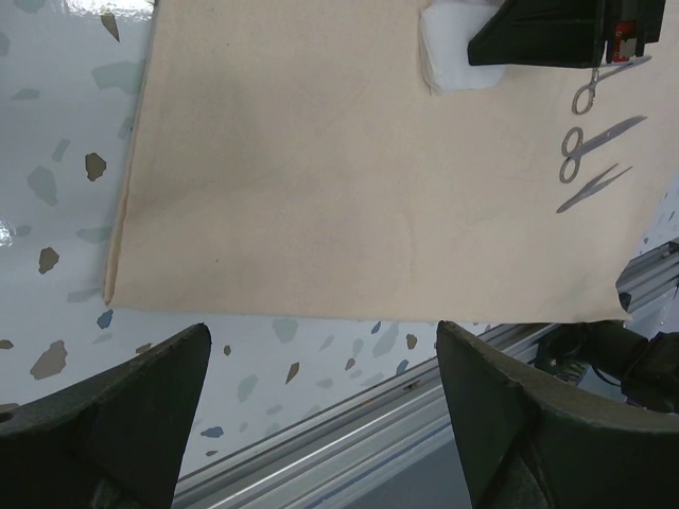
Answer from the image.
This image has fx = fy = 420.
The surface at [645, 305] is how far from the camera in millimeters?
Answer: 654
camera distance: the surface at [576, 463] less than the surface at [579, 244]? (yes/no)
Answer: Yes
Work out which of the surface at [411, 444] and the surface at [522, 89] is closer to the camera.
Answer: surface at [522, 89]
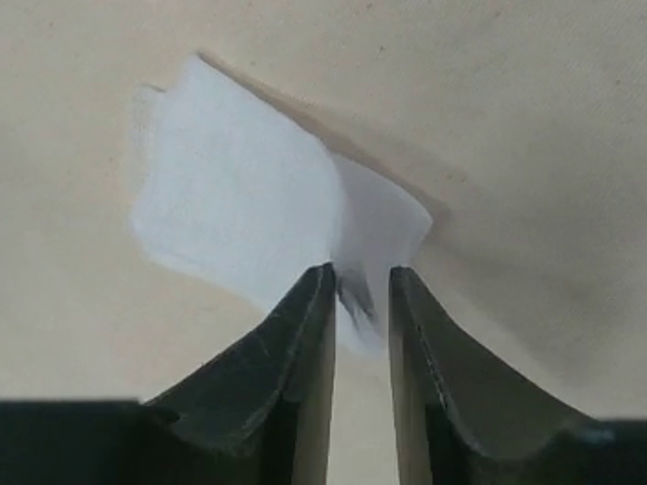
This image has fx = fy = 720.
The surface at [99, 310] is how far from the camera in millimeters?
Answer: 211
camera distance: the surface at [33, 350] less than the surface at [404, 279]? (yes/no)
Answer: No
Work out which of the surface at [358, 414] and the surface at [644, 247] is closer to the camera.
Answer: surface at [644, 247]
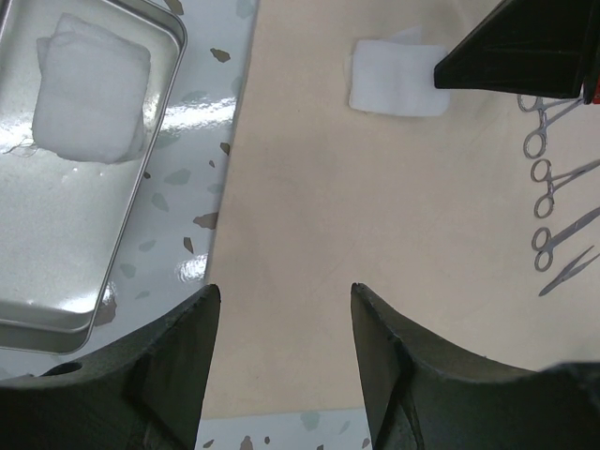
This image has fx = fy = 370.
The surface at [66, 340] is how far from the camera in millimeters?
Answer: 221
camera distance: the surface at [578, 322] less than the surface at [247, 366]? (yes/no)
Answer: No
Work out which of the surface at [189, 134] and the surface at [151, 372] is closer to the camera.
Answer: surface at [151, 372]
